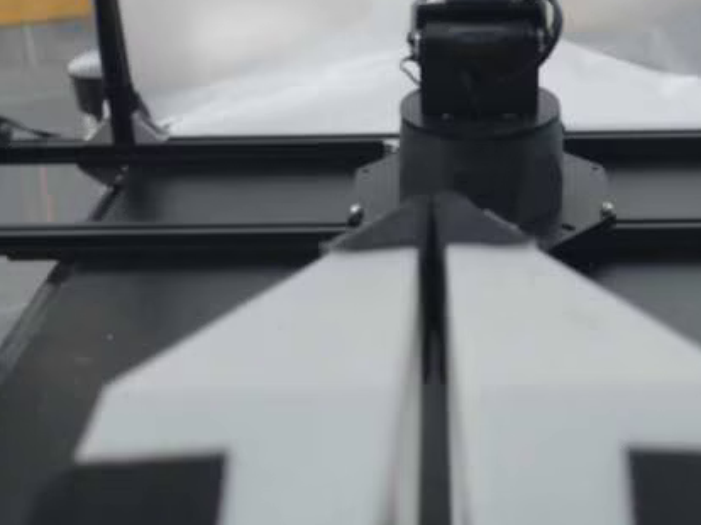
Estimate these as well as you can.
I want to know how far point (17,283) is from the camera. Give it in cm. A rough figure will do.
87

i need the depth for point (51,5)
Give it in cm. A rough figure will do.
283

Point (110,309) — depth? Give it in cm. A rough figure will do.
77

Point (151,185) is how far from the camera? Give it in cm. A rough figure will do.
95

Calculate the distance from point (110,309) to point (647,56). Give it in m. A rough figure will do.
0.74

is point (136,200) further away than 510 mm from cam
Yep

